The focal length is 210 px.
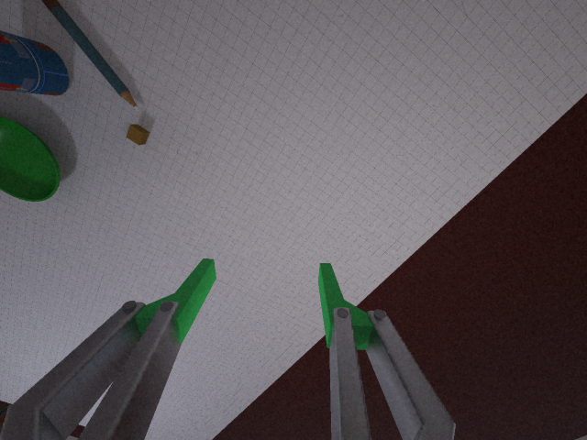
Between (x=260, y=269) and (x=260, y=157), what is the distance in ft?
0.613

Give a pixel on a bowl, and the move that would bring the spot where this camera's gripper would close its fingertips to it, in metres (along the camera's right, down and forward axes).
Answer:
[26,163], offset (-0.361, -0.109, 0.176)

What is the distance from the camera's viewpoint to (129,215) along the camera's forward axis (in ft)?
1.097

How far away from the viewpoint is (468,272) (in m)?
1.464

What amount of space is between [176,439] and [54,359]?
16.50 inches

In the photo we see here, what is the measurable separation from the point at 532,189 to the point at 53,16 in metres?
1.889

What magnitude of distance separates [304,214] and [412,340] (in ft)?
6.567

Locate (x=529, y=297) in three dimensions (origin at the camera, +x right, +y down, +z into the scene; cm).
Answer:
(169.1, 55.5, 153.3)

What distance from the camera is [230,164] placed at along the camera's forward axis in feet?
0.969

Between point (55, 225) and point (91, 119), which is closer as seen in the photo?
point (91, 119)

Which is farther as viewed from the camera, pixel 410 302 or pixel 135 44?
pixel 410 302

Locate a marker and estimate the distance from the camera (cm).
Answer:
(89, 49), 23.7 cm

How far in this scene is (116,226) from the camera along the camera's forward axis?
0.344m

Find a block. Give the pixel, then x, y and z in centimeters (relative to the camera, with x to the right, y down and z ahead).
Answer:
[138, 134], at (-19.6, -10.8, 26.9)

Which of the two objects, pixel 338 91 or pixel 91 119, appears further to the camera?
pixel 91 119

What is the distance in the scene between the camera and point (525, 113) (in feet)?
0.842

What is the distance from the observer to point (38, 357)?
0.499 meters

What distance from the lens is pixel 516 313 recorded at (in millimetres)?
1598

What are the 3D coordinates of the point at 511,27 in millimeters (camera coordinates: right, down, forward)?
(229, -202, 225)

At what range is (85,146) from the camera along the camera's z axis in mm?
292
